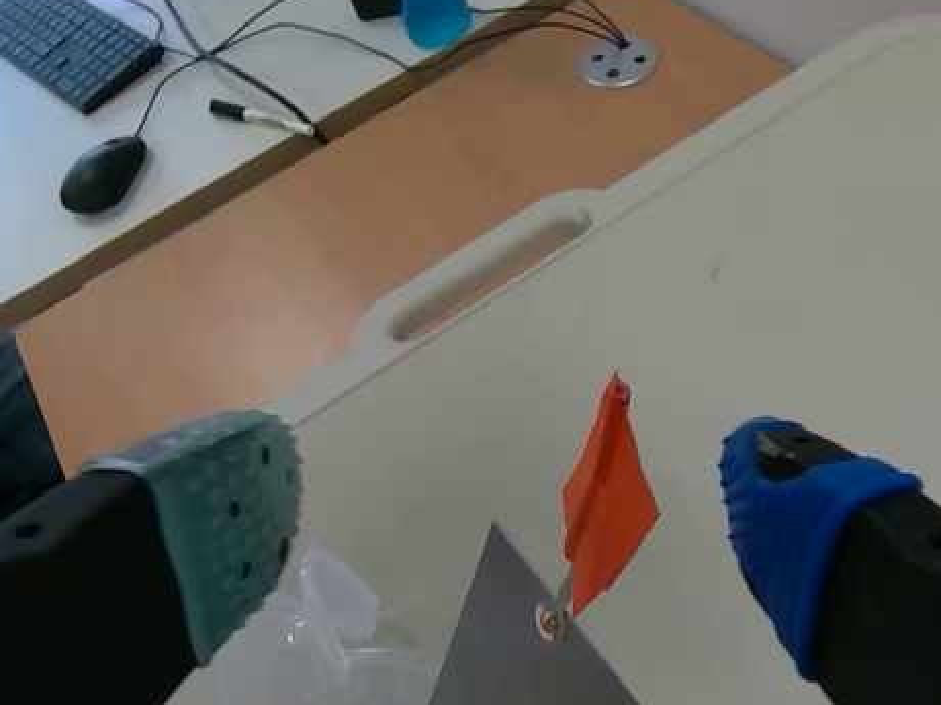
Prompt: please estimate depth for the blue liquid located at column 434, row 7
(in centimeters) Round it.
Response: 79 centimeters

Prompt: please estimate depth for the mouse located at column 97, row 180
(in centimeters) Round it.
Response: 75 centimeters

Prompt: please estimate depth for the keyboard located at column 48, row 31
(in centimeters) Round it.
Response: 93 centimeters

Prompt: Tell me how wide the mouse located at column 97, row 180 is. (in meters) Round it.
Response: 0.06 meters

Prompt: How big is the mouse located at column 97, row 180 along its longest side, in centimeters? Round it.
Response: 10 centimeters

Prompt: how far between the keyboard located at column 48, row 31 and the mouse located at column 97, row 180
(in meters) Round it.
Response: 0.34 meters

